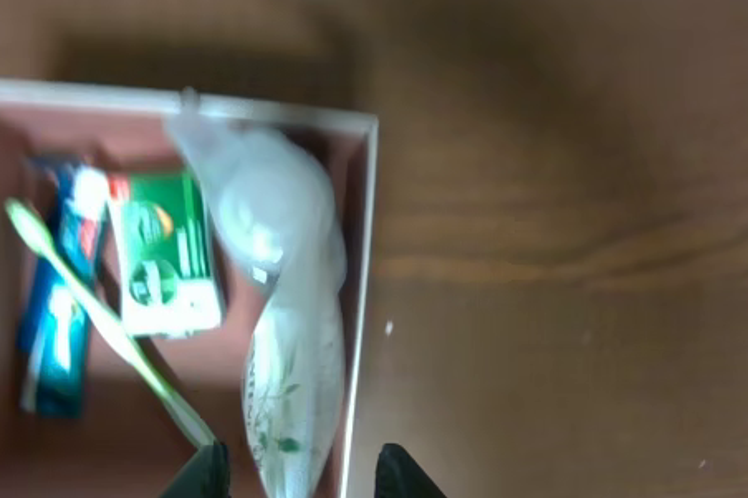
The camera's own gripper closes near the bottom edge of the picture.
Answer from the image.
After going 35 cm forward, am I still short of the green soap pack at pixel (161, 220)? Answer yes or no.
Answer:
no
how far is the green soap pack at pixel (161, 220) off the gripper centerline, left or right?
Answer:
7.7 cm left
